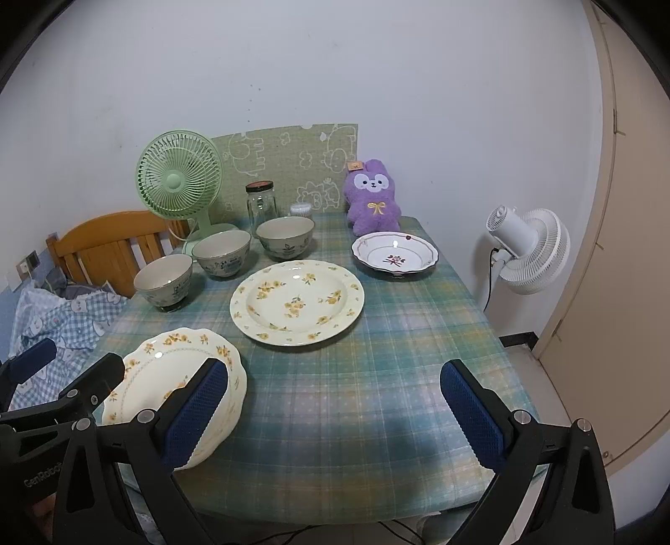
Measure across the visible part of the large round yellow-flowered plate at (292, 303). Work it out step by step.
Actual span ≈ 20.2 cm
Edge pixels: (231, 313), (363, 292)
Span in pixels = √((363 − 231)² + (313 − 292)²) = 134 px
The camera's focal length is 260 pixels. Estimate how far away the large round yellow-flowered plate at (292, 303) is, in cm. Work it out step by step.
Distance from the camera = focal length × actual span / span in pixels = 260 × 20.2 / 134 = 39.2 cm
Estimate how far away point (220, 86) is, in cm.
51.1
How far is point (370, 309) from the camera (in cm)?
40.9
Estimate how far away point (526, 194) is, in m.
0.696
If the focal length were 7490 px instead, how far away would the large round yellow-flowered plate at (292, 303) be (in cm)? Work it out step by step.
Distance from the camera = focal length × actual span / span in pixels = 7490 × 20.2 / 134 = 1129.1 cm
